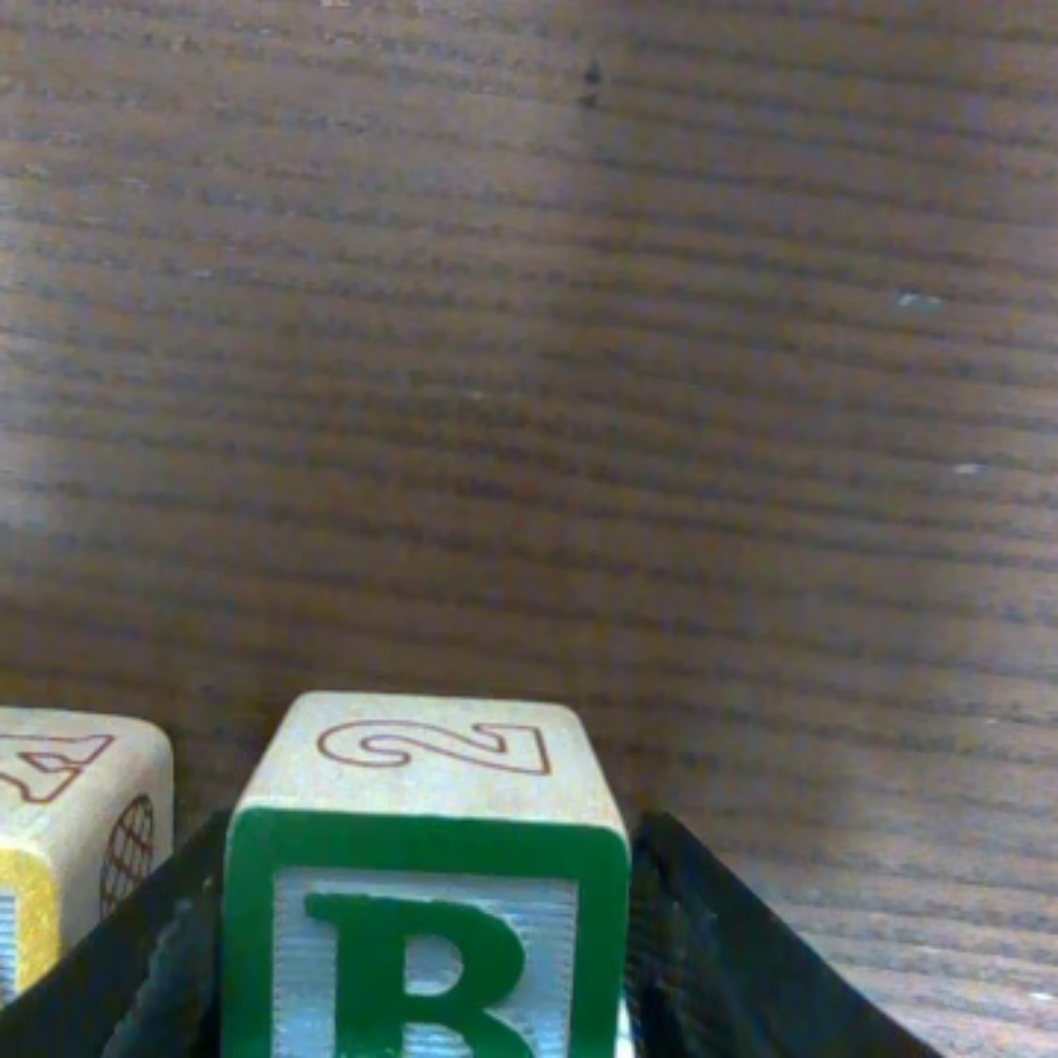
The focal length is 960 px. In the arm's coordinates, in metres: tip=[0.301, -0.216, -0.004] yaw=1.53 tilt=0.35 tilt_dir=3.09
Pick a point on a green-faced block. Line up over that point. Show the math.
Green-faced block: at (427, 839)
Spot straight below the gripper: (422, 867)
Gap right in the picture ≈ 0.000 m
Gap up in the picture ≈ 0.013 m
Picture right, in the arm's axes = (cos(yaw), sin(yaw)) = (cos(1.53), sin(1.53)) = (0.041, 0.999)
Picture up, in the arm's axes = (-sin(yaw), cos(yaw)) = (-0.999, 0.041)
Move = gap right × picture right + gap up × picture up = 0.000 × (0.041, 0.999) + 0.013 × (-0.999, 0.041) = (-0.013, 0.001) m
Target = tip + move = (0.301, -0.216) + (-0.013, 0.001) = (0.288, -0.215) m
Distance to move = √((-0.013)² + 0.001²) = 0.013 m
Lined up already (within 0.02 m)? 0.013 < 0.02, so yes
